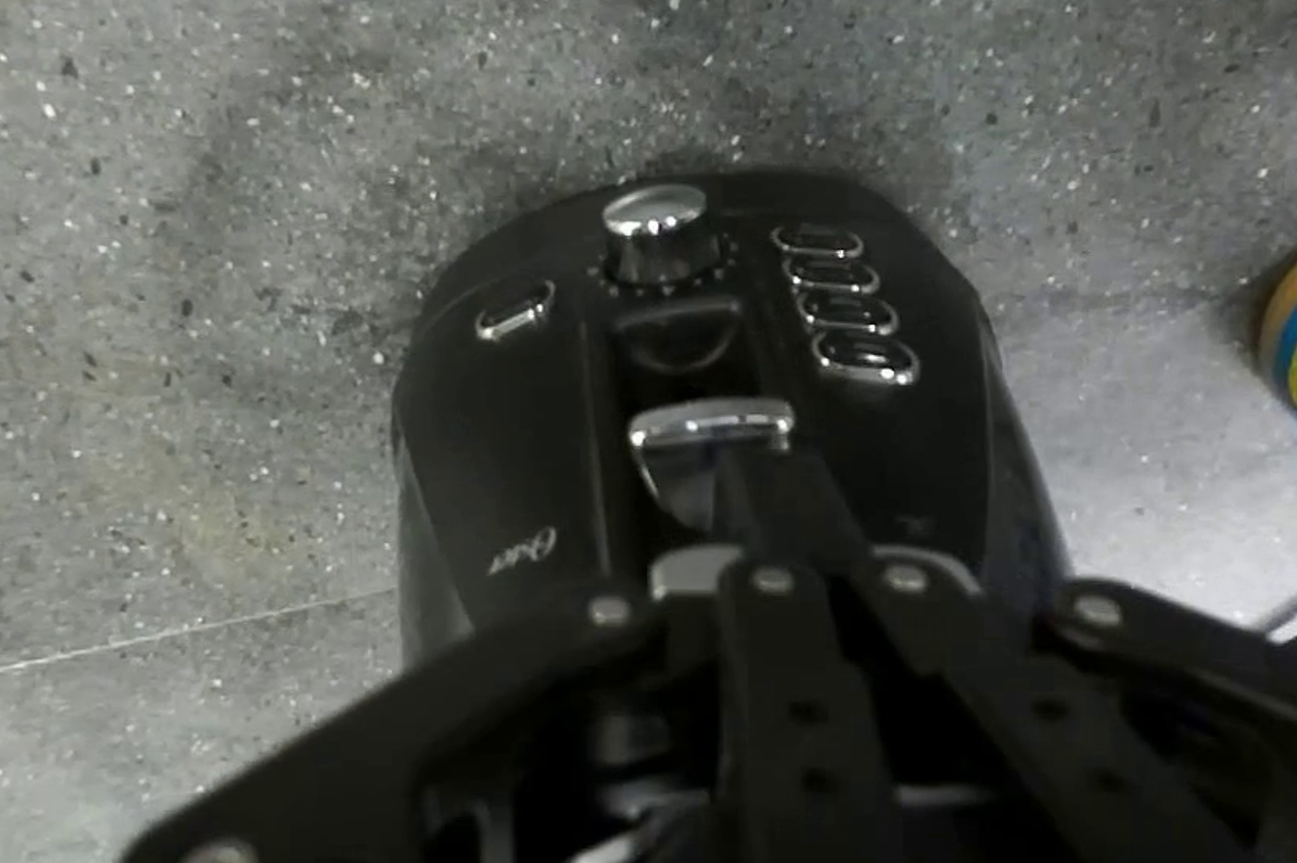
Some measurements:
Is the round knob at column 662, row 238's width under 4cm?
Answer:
Yes
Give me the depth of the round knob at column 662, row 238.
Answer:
The range from the camera to the round knob at column 662, row 238 is 25.1cm.
